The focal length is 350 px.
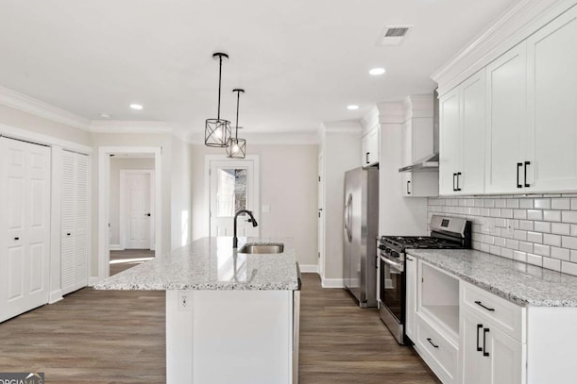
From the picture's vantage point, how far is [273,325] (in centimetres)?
192

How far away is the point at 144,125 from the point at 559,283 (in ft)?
17.0

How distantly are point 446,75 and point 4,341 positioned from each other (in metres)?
4.68

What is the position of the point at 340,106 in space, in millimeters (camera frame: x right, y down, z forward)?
(639, -1057, 4334)

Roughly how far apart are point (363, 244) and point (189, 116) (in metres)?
2.93

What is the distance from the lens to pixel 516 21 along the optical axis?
2098mm

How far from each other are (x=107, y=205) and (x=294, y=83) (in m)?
3.60

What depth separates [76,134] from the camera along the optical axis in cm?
494

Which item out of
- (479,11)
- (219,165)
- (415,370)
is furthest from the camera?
(219,165)

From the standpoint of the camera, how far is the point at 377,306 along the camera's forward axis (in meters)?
4.34

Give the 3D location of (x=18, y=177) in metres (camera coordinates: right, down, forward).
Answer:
(-3.02, -0.16, 3.92)

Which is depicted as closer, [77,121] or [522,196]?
[522,196]

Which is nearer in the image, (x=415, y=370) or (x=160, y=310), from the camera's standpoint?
(x=415, y=370)

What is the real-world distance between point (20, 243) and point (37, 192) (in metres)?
0.64

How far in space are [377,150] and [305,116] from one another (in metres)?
1.14

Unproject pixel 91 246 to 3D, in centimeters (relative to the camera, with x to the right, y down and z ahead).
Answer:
(-297, 83, 529)

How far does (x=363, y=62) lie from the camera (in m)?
2.95

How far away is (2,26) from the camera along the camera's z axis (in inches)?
91.1

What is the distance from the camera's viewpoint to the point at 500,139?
2.29 meters

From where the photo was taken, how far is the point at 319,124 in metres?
5.41

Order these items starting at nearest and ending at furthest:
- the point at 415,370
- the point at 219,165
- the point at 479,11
the point at 479,11
the point at 415,370
the point at 219,165

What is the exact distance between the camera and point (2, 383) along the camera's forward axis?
2.57m

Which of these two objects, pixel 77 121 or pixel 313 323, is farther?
pixel 77 121
